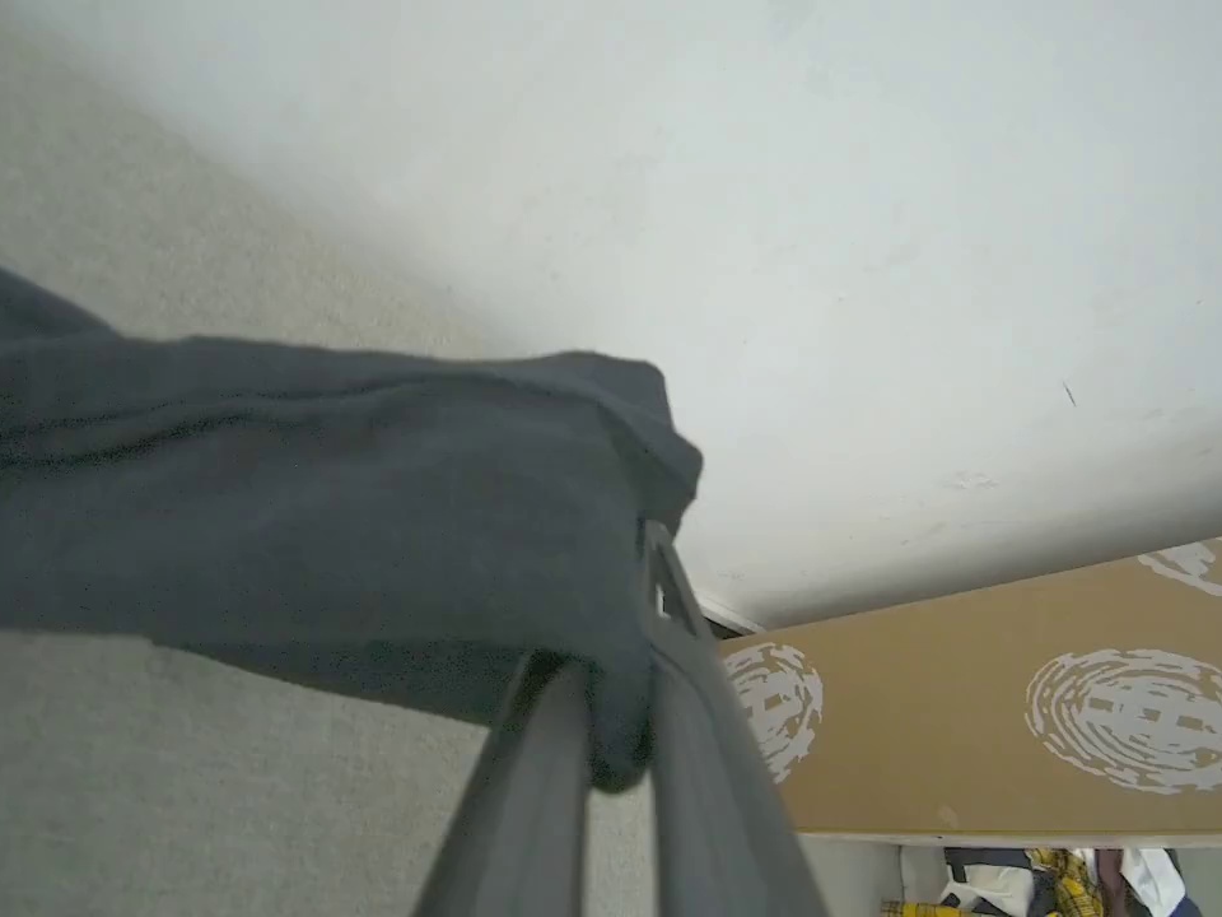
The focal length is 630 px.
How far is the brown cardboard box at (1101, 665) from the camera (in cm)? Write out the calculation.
Real size ≈ 24.2 cm
Endpoints: (1080, 569), (1140, 842)
Size in pixels = √((1140 − 1080)² + (842 − 569)²) = 280 px
Depth = focal length × real size / size in pixels = 630 × 24.2 / 280 = 54.5 cm
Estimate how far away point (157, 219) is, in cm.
25.7
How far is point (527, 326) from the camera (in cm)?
47.8
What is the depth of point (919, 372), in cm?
48.5
